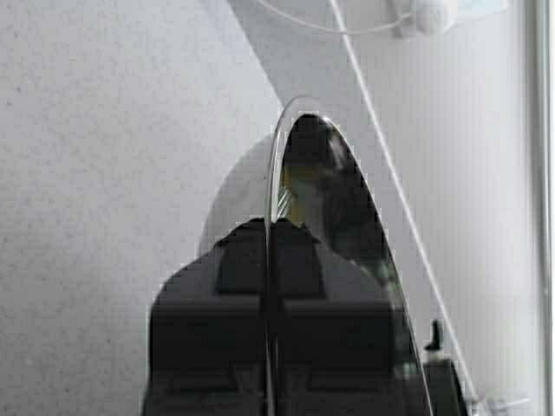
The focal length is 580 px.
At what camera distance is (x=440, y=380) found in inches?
32.88

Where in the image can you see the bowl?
(338, 199)
